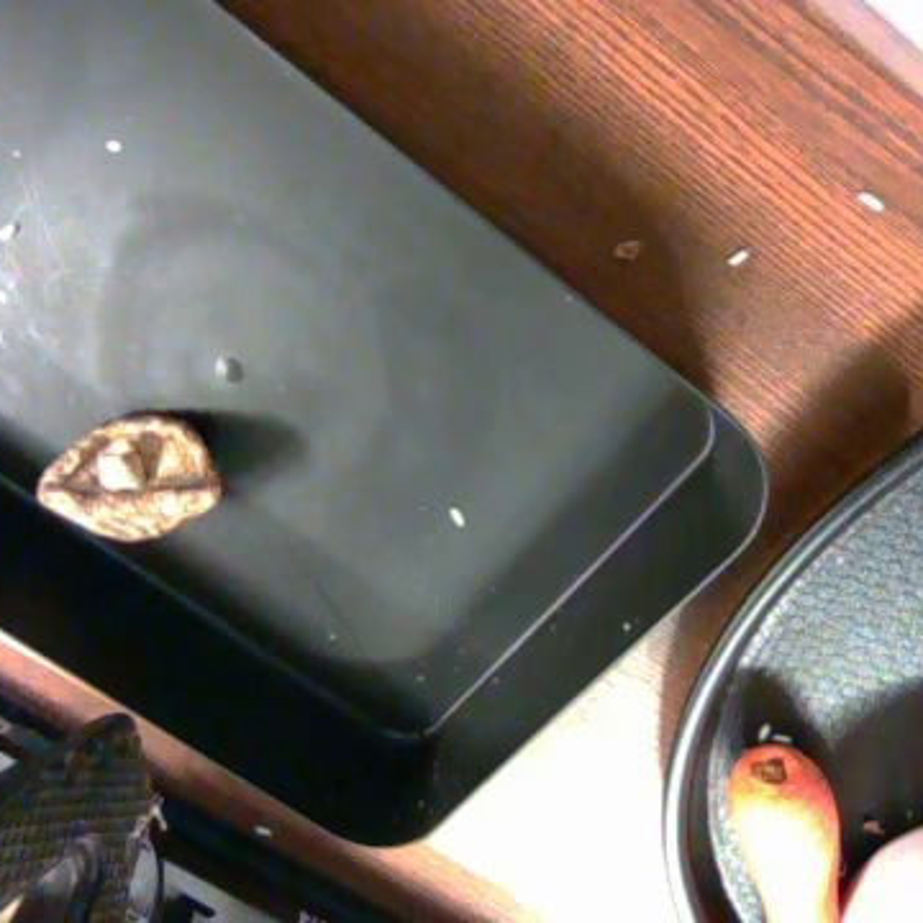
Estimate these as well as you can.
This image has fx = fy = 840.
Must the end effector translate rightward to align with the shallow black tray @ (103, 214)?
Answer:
no
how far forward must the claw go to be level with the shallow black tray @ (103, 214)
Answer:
Estimated 165 mm.
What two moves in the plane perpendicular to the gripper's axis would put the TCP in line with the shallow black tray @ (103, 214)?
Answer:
It's 125 mm left and 33 mm up in the gripper's frame.
